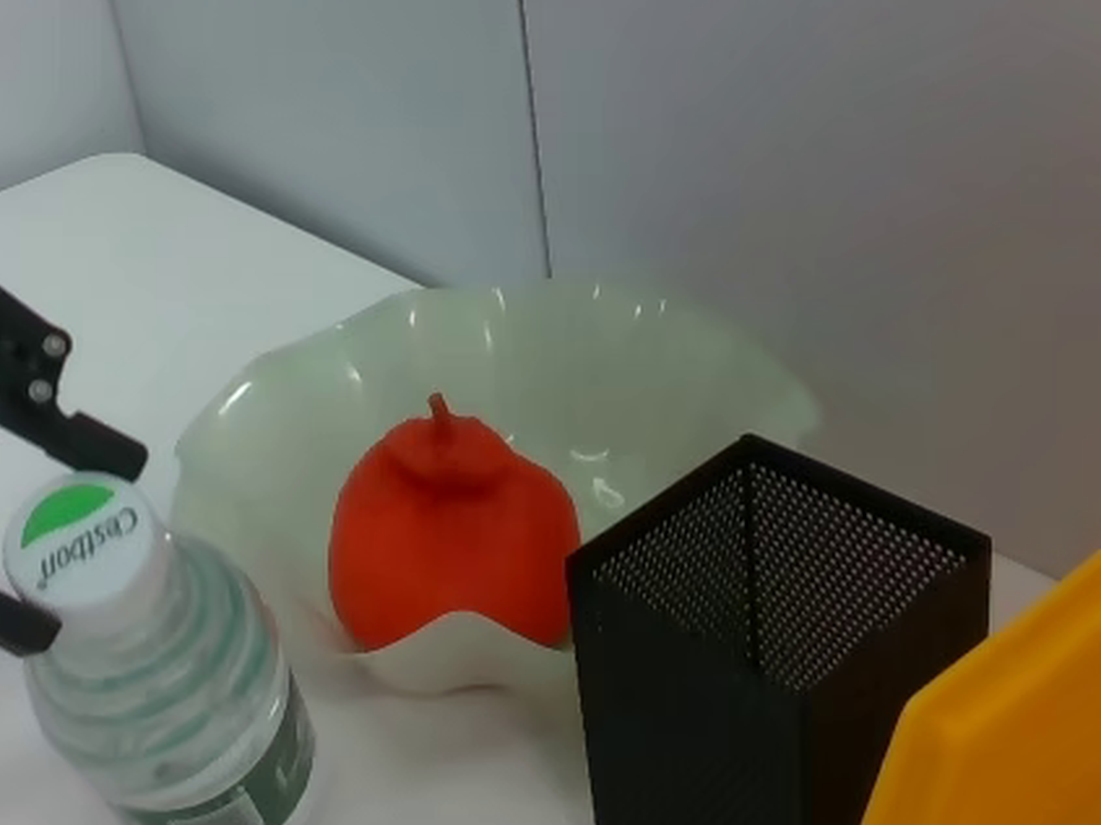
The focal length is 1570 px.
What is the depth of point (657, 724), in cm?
38.3
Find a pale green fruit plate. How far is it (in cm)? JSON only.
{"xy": [667, 368], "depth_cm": 58.3}
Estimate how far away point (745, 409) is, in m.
0.55
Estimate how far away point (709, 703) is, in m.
0.36
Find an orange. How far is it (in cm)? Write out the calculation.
Position in the image: (443, 524)
Opposite edges: (333, 525), (577, 518)
Apparent span = sqrt((577 - 333)^2 + (525 - 518)^2) = 244 px
Actual span ≈ 8.1 cm
Distance from the camera = focal length * actual span / apparent span = 1570 * 8.1 / 244 = 52.1 cm
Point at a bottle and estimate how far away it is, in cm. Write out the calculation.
Position in the image: (175, 740)
Opposite edges: (60, 756), (252, 583)
Apparent span = sqrt((252 - 60)^2 + (756 - 583)^2) = 258 px
Actual span ≈ 6.8 cm
Distance from the camera = focal length * actual span / apparent span = 1570 * 6.8 / 258 = 41.4 cm
